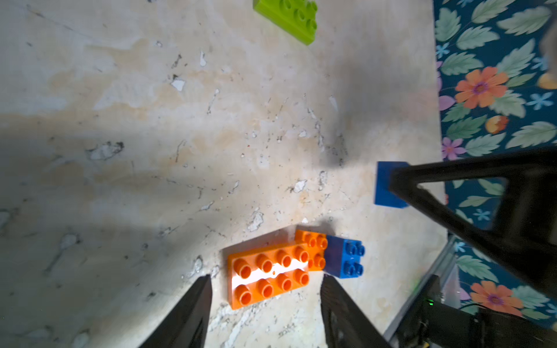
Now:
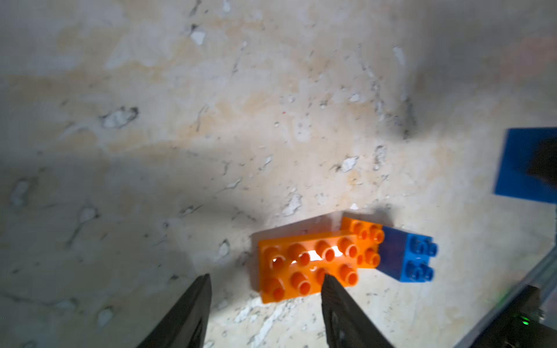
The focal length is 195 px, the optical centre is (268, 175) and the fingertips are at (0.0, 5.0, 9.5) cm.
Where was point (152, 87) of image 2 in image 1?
[137, 125]
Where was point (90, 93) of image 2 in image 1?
[79, 130]
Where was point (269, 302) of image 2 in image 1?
[238, 308]
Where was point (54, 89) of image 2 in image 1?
[43, 126]
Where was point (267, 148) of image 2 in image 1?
[235, 175]
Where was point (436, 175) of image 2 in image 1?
[363, 193]
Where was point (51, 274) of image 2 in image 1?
[27, 303]
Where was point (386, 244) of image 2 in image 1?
[329, 249]
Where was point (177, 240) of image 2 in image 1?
[155, 259]
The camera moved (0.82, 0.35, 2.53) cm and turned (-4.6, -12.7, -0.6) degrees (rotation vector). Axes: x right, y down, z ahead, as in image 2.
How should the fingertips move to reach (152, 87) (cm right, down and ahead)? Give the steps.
Same point in image 1: (137, 125)
Lens distortion: small
With the camera's turn undone = (137, 125) rotated by (4.6, 12.7, 0.6) degrees = (191, 113)
Parallax in x = 191 − 152 = 39 px
Pixels from centre = 191 − 268 = -77 px
Depth = (focal length × move right − pixels from centre × move ahead) / parallax = (195 × 0.82 − (-77) × 2.53) / 39 = (159.9 − (-194.81)) / 39 = 354.71 / 39 = 9.1 cm
Right of the camera ≈ -5.4 cm
Down from the camera ≈ -3.9 cm
From the fingertips = (right, down, depth) − fingertips = (-5.4, -3.9, 9.1) − (0.0, 5.0, 9.5) = (-5.4, -8.9, -0.4) cm
Between the fingers? no
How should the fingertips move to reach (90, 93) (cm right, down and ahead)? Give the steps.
Same point in image 1: (79, 130)
Lens distortion: small
With the camera's turn undone = (79, 130) rotated by (4.6, 12.7, 0.6) degrees = (147, 120)
Parallax in x = 147 − 90 = 57 px
Pixels from centre = 147 − 268 = -121 px
Depth = (focal length × move right − pixels from centre × move ahead) / parallax = (195 × 0.82 − (-121) × 2.53) / 57 = (159.9 − (-306.13)) / 57 = 466.03 / 57 = 8.2 cm
Right of the camera ≈ -7.5 cm
Down from the camera ≈ -3.2 cm
From the fingertips = (right, down, depth) − fingertips = (-7.5, -3.2, 8.2) − (0.0, 5.0, 9.5) = (-7.5, -8.2, -1.3) cm
Between the fingers? no
